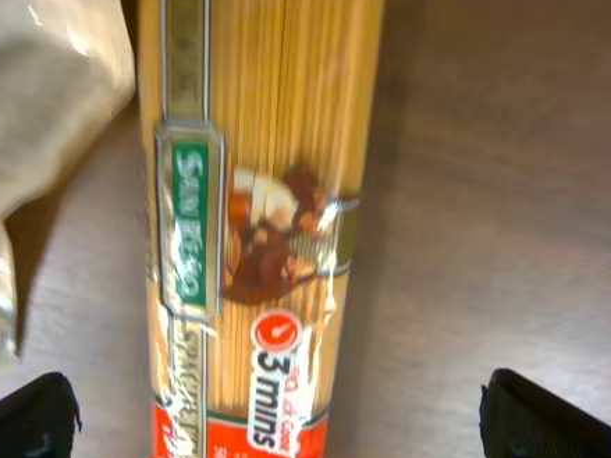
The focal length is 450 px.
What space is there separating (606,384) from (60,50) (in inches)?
10.96

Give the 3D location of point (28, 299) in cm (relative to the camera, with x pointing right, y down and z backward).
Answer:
(-14.0, 3.6, -22.1)

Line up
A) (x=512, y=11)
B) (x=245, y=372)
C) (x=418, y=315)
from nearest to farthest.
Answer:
(x=512, y=11), (x=245, y=372), (x=418, y=315)

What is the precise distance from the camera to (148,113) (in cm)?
15.7

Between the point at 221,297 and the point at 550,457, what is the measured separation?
4.93 inches

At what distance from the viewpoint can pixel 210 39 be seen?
144 millimetres

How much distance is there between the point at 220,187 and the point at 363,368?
12.0cm

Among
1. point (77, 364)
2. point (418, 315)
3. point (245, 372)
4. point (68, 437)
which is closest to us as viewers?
point (68, 437)

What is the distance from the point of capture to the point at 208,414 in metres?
0.200

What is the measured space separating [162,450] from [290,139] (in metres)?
0.164

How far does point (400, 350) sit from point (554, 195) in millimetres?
97

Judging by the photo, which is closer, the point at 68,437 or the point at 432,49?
the point at 68,437

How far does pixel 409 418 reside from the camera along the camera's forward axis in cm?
23.3

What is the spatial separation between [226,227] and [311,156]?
0.133ft

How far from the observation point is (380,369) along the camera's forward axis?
223 millimetres

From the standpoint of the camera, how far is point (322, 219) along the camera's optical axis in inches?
6.61

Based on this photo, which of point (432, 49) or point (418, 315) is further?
point (418, 315)

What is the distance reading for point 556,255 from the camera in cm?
19.7

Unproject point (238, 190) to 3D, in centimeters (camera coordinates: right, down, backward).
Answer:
(-2.4, -1.4, -16.3)

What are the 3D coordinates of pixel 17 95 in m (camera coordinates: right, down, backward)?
(-0.104, -0.048, -0.159)

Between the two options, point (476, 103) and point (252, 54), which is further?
point (476, 103)

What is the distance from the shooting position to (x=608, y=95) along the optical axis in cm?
17.4

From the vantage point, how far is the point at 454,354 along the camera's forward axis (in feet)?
0.714
